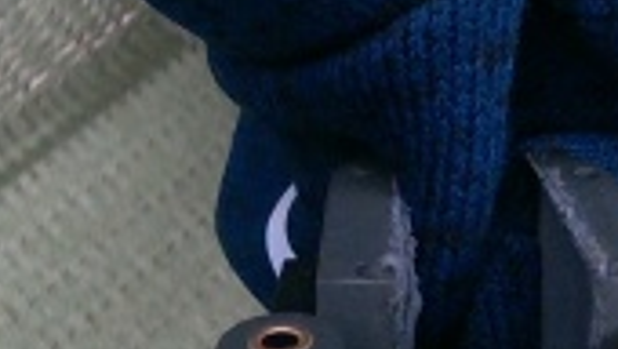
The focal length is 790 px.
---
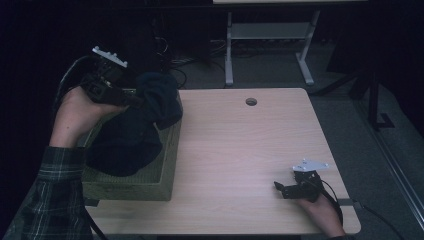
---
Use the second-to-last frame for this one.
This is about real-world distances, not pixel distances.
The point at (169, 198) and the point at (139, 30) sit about 97 mm from each other.
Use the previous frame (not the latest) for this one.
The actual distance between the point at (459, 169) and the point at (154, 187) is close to 333 mm.
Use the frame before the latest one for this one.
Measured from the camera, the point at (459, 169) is 94 mm away.
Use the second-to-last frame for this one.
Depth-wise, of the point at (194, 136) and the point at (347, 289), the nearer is the point at (347, 289).
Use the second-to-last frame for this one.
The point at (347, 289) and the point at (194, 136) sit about 350 mm from each other.
